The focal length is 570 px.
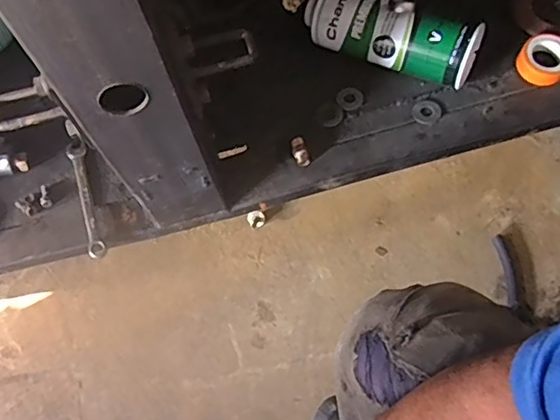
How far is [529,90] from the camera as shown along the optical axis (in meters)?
0.561

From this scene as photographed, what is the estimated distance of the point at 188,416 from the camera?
831mm

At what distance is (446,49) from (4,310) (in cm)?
78.5

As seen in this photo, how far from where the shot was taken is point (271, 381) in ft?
2.757

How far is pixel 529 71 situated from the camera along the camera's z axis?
569 millimetres

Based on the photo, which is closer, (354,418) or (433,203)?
(354,418)

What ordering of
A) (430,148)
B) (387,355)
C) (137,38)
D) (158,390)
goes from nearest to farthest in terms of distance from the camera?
(137,38), (387,355), (430,148), (158,390)

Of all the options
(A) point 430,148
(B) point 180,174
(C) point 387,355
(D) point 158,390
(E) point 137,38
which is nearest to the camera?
(E) point 137,38

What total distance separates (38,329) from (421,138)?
26.80 inches

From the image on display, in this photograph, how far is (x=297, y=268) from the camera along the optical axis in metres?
0.914

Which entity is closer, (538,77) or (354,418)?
(354,418)

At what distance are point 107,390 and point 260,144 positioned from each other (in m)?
0.507

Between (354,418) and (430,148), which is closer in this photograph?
(354,418)

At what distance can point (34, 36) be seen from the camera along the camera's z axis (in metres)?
0.287

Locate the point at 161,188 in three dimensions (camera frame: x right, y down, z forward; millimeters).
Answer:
(-98, -18, 464)

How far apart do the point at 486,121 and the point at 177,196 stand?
30.8 centimetres

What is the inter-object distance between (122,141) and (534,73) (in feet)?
1.348

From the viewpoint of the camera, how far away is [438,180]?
955mm

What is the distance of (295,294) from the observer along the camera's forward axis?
895 mm

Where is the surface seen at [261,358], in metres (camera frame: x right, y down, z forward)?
(-0.028, 0.225, 0.857)

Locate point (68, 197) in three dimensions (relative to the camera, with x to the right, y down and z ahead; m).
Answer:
(-0.211, -0.012, 0.559)

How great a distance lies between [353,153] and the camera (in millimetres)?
561
